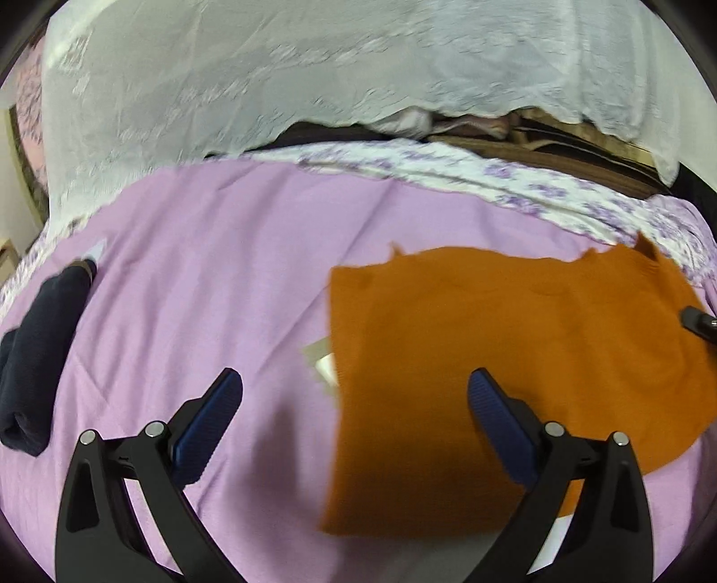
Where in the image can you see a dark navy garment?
(36,350)

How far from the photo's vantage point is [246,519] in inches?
3.80

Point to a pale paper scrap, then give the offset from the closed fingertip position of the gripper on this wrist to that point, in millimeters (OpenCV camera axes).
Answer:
(325,359), offset (-18, 6, 40)

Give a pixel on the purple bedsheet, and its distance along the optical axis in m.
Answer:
[215,278], 0.223 m

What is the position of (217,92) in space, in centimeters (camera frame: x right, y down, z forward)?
(-28.7, -42.3, 40.6)

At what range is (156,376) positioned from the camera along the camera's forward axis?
0.156 metres

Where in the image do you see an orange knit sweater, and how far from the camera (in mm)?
[516,359], 138 mm

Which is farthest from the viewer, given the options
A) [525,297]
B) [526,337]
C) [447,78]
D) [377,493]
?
[447,78]

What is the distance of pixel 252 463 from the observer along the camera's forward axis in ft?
0.395

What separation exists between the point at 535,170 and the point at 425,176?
18.2 centimetres

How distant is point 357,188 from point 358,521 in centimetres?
30.9

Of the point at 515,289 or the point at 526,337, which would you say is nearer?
the point at 526,337

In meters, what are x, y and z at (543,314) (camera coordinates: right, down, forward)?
(0.130, 0.013, 0.157)

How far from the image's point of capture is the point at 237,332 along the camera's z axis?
0.185 meters

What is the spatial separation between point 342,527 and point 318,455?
0.138 feet

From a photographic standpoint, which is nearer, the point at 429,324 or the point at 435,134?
the point at 429,324

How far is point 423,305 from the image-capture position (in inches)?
6.57

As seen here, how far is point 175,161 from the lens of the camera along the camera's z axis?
20.30 inches

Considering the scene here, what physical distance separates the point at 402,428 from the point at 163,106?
2.401 feet

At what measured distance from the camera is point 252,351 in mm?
174

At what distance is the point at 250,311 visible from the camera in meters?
0.200
